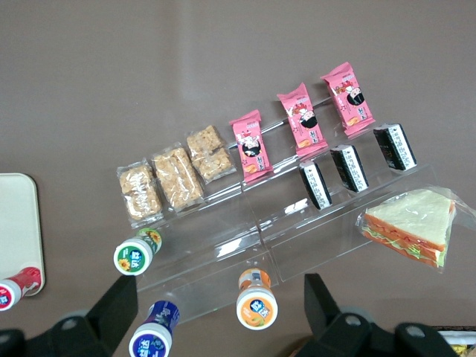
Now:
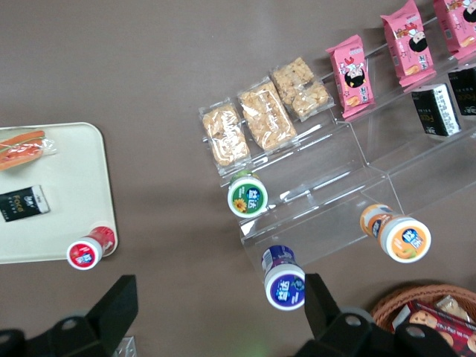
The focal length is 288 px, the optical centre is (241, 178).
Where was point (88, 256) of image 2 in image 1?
[5, 298]
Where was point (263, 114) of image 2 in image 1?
[174, 175]
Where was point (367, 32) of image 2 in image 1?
[275, 104]
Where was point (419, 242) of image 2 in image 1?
[266, 312]
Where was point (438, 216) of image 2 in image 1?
[346, 274]
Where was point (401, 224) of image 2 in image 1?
[250, 295]
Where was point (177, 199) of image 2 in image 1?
[101, 245]
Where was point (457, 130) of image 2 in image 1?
[328, 205]
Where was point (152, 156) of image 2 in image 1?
[80, 205]
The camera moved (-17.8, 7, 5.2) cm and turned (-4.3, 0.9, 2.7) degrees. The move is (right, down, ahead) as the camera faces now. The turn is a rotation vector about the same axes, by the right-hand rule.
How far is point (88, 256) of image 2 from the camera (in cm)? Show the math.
Match in image 1: (5, 298)
Lens distortion: small
With the camera's turn undone = (5, 298) rotated by (4.3, -0.9, -2.7) degrees = (10, 285)
Shift in x = 10 - 88 = -78 px
Pixels from centre = 10 - 241 = -231 px
Depth = (focal length × move right - pixels from centre × move ahead) / shift = (288 × (-17.8) - (-231) × 5.2) / (-78) = (-5126.4 - (-1201.2)) / (-78) = -3925.2 / (-78) = 50.3 cm
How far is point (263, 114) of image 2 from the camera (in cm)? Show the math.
Match in image 1: (174, 175)
Lens distortion: small
With the camera's turn undone = (174, 175) rotated by (4.3, -0.9, -2.7) degrees = (168, 157)
Shift in x = 168 - 263 = -95 px
Pixels from centre = 168 - 241 = -73 px
Depth = (focal length × move right - pixels from centre × move ahead) / shift = (288 × (-17.8) - (-73) × 5.2) / (-95) = (-5126.4 - (-379.6)) / (-95) = -4746.8 / (-95) = 50.0 cm
